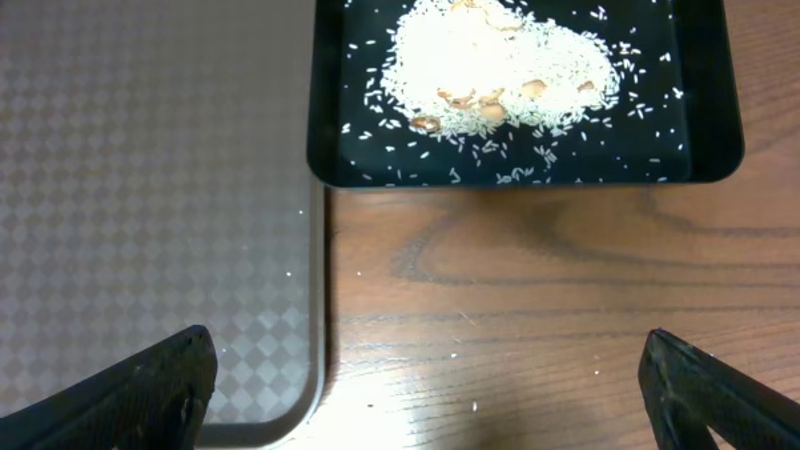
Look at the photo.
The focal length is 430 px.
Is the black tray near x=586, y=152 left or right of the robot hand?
Right
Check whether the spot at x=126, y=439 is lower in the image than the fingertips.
Yes
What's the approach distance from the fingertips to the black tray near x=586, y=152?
About 22.0 centimeters
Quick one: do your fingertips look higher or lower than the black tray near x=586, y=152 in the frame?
Lower
